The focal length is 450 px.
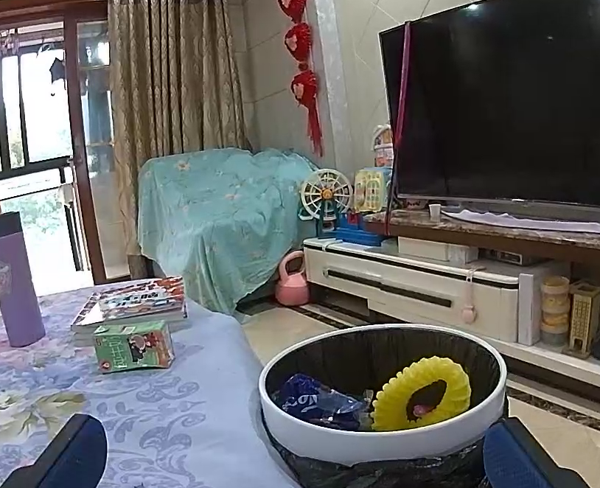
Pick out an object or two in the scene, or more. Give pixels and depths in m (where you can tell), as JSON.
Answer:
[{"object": "yellow ring", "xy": [419, 394]}, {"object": "blue wrapper", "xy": [315, 396], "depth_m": 0.319}]

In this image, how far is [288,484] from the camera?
0.796ft

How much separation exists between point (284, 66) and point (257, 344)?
1.580 metres

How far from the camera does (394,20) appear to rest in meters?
1.715

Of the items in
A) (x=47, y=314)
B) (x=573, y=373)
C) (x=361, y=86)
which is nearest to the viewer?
(x=47, y=314)

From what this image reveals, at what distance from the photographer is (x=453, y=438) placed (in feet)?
0.766

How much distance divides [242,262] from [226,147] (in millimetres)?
1117

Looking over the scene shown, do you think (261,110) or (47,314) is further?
(261,110)

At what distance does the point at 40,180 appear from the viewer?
10.625 feet

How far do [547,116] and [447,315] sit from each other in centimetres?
67.1

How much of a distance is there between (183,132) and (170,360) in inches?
93.83

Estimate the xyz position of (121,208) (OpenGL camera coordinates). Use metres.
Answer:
(-1.012, 0.213, -2.455)

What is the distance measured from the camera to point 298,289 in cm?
195.1

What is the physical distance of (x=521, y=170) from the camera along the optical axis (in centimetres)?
123.6

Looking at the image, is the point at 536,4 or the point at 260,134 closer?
the point at 536,4

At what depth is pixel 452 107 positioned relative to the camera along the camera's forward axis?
55.44 inches

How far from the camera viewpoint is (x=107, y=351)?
42.1cm

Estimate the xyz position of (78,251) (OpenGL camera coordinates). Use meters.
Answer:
(-1.750, -0.028, -3.302)
